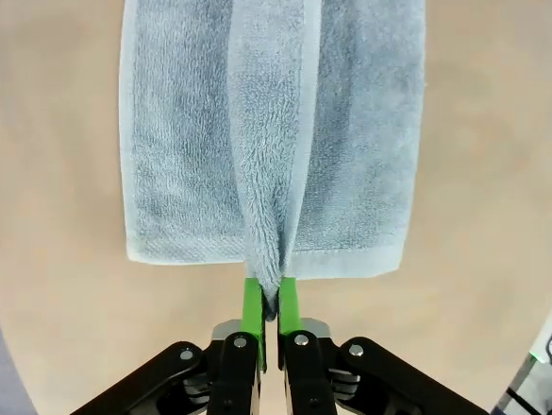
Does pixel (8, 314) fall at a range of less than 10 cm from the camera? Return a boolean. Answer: false
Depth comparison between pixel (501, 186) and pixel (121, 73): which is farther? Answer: pixel (501, 186)
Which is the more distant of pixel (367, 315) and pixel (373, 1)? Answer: pixel (367, 315)
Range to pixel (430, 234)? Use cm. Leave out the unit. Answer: 23.4
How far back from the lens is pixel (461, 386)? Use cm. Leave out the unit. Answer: 33.2
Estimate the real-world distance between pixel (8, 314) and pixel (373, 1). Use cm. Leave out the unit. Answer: 31.8
